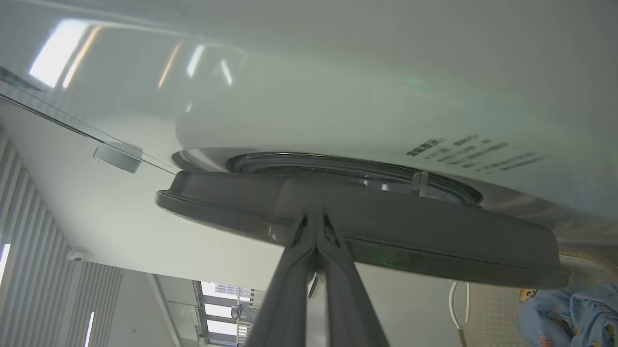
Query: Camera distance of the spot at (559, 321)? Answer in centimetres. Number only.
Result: 36.1
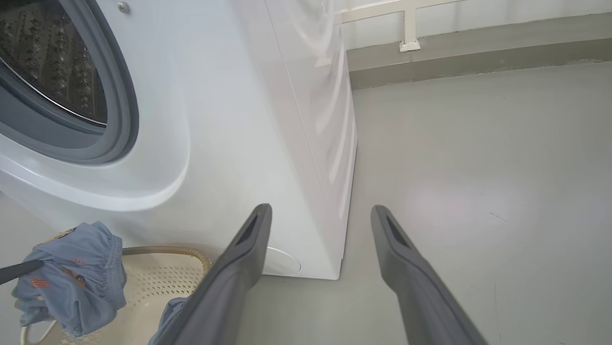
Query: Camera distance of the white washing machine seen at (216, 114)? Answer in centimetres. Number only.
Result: 22.1
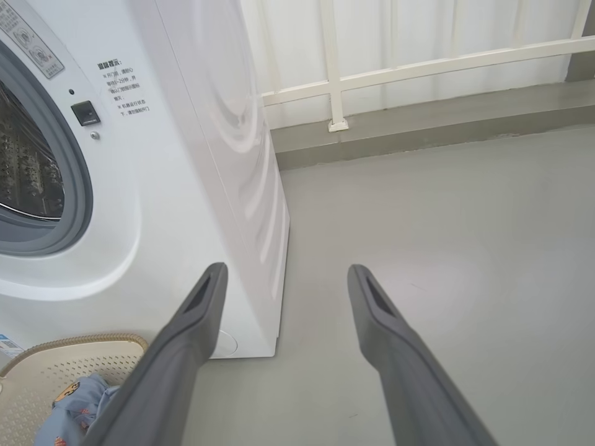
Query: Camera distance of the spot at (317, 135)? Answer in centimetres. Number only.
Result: 112.0
